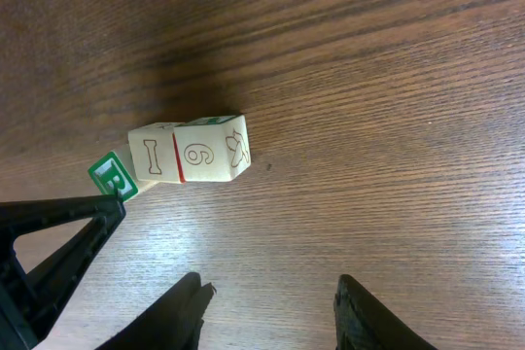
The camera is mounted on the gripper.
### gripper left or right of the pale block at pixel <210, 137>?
right

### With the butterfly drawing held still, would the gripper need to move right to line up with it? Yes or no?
no

